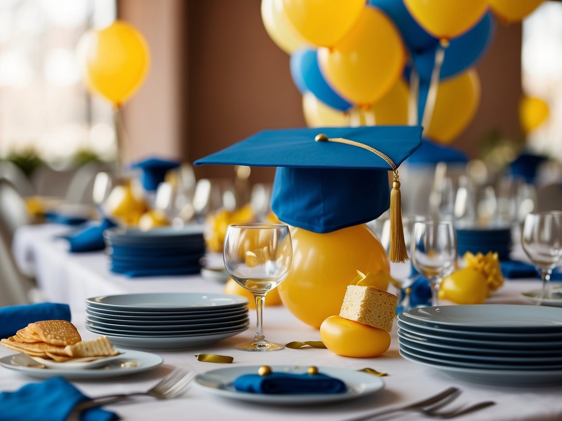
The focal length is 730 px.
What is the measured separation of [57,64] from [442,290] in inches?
299

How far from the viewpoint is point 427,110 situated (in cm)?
258

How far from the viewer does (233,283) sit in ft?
4.82

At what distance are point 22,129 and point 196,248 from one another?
268 inches

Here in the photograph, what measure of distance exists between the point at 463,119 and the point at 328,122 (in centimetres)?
57

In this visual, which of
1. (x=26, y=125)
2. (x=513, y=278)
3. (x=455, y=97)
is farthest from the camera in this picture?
(x=26, y=125)

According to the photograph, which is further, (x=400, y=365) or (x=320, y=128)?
(x=320, y=128)

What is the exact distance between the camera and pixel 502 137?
1073 centimetres

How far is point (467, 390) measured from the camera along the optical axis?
2.80 feet

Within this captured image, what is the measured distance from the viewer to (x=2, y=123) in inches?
314

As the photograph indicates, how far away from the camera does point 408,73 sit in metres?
2.84

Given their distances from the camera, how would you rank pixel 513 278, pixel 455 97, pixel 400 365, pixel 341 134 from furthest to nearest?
pixel 455 97
pixel 513 278
pixel 341 134
pixel 400 365

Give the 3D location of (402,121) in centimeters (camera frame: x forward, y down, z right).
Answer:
(273, -34, 46)

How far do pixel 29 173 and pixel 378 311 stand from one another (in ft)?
22.6

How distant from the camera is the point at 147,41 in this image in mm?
7976

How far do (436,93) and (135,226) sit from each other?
1.30 metres

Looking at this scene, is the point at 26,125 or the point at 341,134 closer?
the point at 341,134

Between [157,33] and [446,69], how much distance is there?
5.73m

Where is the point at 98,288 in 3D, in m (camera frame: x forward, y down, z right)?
(1.80, 0.19, -0.45)

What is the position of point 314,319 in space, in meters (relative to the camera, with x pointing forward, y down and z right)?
(1.20, 0.18, 0.06)

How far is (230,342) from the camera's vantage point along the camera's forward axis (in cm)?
112

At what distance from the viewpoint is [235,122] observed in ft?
27.1

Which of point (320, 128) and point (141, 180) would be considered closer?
point (320, 128)
